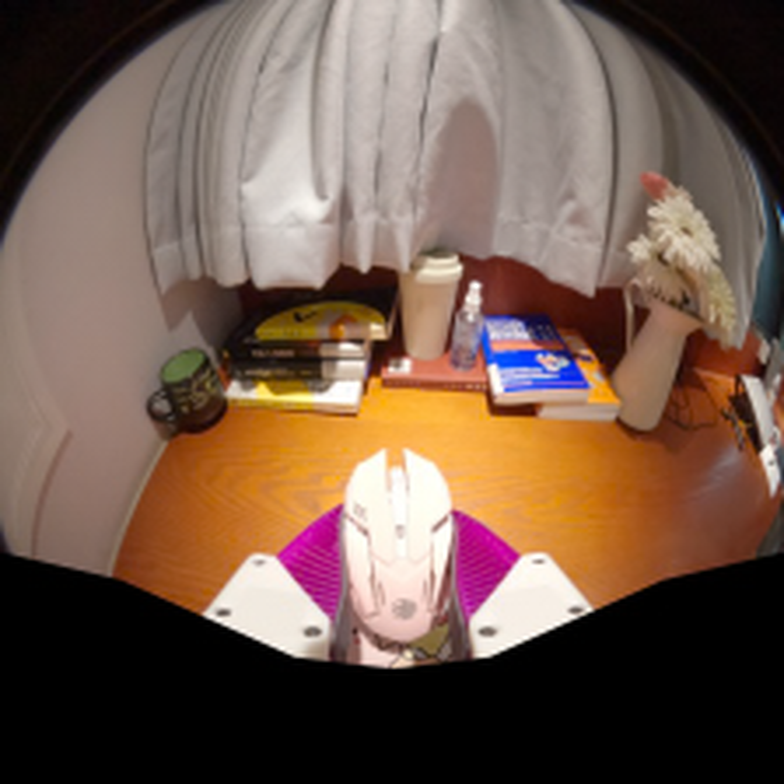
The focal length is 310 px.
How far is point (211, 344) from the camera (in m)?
0.486
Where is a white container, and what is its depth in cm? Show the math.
Pixel: (432, 306)
Opposite edges: (404, 306), (453, 306)
Size in pixels = 453 - 404 = 49 px
Physical size: about 6.8 cm
Depth = focal length * physical size / size in pixels = 310 * 6.8 / 49 = 43.0 cm
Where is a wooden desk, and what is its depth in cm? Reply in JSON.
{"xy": [526, 474], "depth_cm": 34.1}
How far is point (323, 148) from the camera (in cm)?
22.3
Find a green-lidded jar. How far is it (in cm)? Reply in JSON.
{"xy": [187, 386], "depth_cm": 34.2}
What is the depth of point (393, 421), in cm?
41.2
